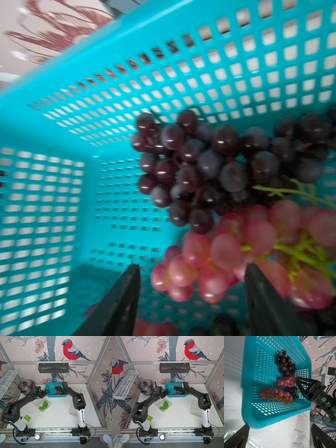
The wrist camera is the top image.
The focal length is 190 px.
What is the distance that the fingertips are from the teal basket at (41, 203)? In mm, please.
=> 206 mm from the fingertips.
